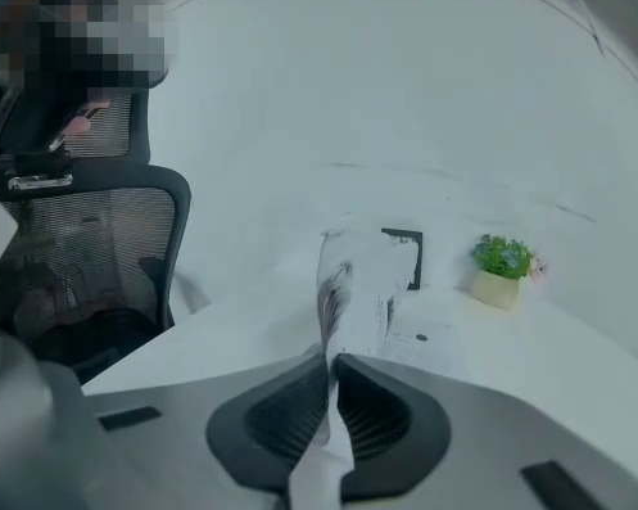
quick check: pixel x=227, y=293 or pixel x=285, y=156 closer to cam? pixel x=285, y=156
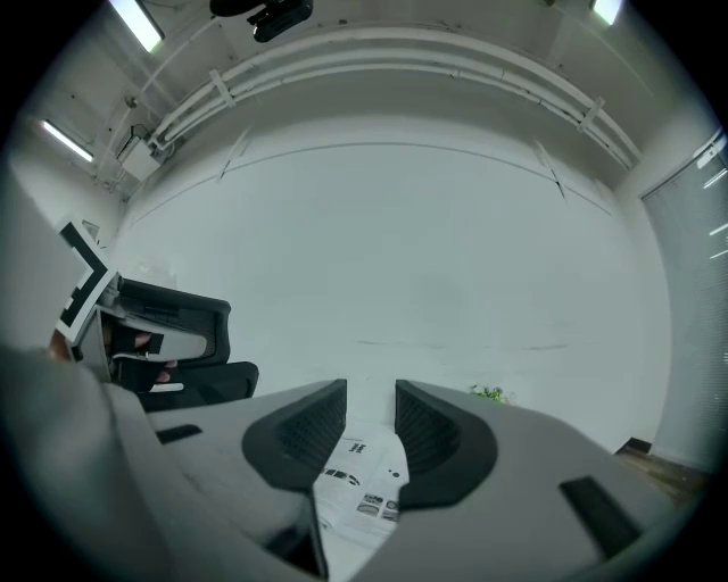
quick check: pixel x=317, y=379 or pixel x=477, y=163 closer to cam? pixel x=317, y=379
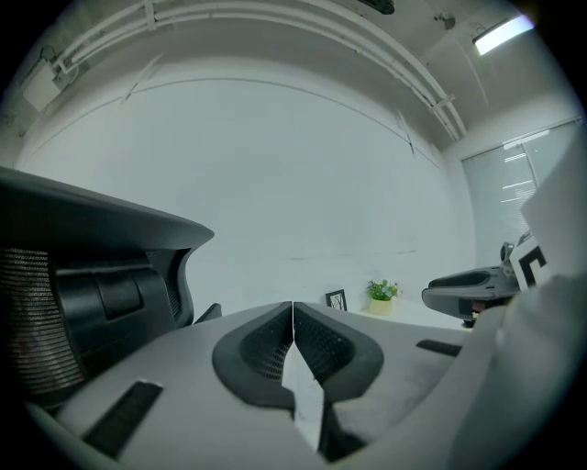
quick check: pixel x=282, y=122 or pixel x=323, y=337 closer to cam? pixel x=323, y=337
